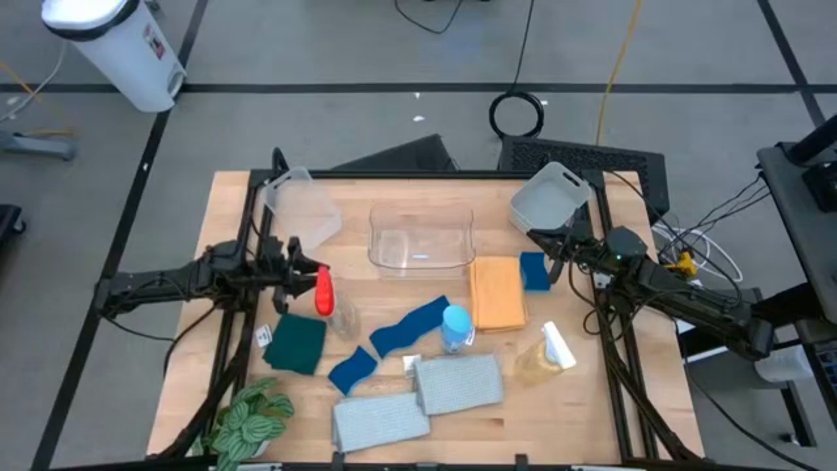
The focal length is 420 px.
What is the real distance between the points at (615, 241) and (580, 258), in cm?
9.8
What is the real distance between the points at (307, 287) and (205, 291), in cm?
20.5
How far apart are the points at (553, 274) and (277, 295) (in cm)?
56.0
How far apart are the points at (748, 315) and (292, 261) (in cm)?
92.4
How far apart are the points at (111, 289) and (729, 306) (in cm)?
123.3
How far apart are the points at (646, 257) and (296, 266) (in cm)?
74.9
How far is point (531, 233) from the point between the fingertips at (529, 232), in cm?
1.1
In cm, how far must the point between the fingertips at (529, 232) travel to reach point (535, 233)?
1.7
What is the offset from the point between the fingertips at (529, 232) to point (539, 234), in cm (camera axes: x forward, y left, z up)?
-1.7, -1.9, -0.6
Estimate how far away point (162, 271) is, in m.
0.864
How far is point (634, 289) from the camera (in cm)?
85.7
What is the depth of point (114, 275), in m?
0.855
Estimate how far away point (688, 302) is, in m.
0.835
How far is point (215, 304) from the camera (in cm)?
93.4
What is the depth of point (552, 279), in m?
0.886
